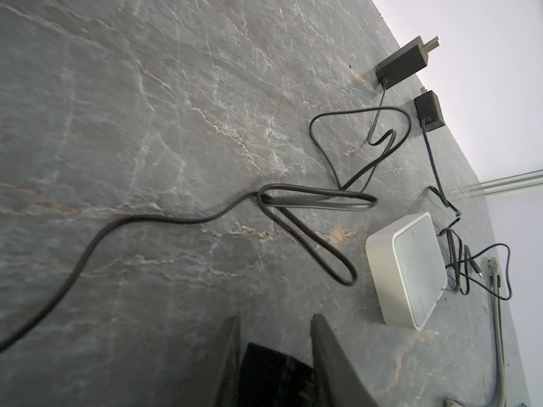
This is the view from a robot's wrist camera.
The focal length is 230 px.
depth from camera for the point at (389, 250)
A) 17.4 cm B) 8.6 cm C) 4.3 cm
A
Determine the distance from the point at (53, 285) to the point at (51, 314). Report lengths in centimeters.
0.8 cm
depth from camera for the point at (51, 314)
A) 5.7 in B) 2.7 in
B
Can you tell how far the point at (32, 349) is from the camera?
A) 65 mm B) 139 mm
A
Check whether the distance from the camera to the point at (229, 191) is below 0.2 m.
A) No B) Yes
B
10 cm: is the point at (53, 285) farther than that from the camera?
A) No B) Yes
A
